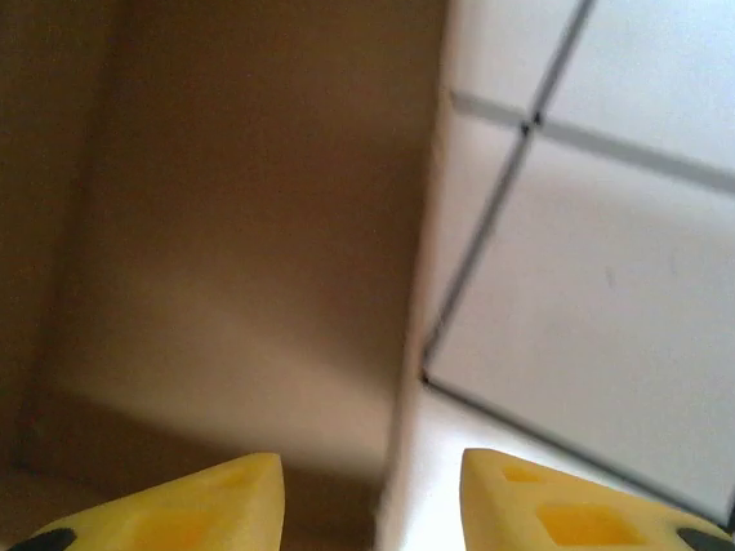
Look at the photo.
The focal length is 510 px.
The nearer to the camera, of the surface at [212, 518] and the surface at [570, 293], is the surface at [212, 518].
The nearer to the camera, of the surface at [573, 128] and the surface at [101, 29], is the surface at [573, 128].
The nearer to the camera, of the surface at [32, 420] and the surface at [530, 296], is the surface at [530, 296].
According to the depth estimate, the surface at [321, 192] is 8 in from the camera.
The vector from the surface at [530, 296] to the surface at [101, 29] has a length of 9 in.
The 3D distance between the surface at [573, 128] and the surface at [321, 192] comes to 4 in.
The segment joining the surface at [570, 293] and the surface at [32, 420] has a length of 8 in.
